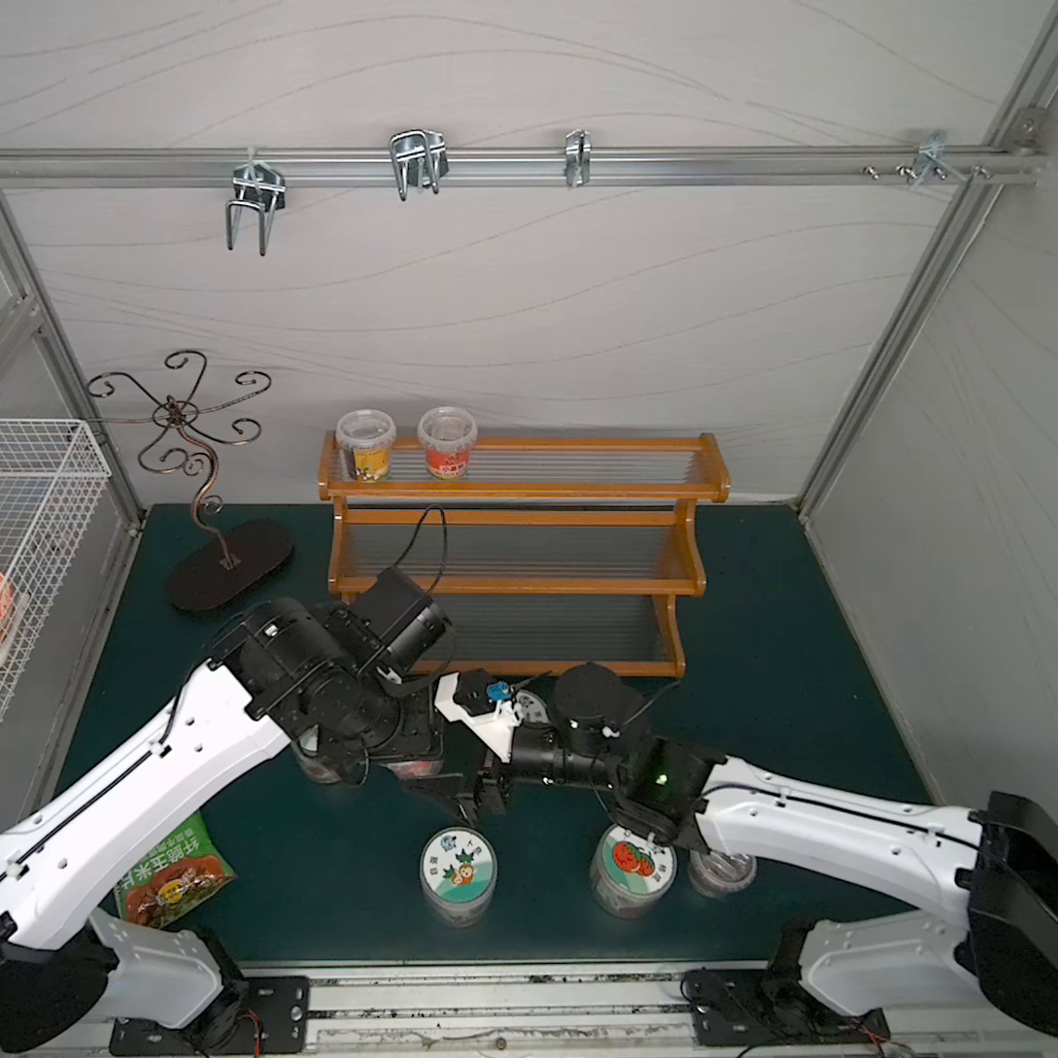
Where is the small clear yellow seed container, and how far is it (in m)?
(365, 436), 0.824 m
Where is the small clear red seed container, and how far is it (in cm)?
(448, 433), 83.5 cm
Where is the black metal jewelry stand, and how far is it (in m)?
(202, 582), 1.130 m
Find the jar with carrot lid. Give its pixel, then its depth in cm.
(459, 864), 77.4 cm
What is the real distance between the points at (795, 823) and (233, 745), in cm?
41.1
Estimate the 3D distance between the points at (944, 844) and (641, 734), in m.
0.211
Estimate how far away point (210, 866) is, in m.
0.826
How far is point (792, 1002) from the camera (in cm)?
65.9
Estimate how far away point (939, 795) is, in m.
0.970
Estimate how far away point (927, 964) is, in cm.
51.6
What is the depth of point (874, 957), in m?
0.574
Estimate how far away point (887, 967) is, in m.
0.556
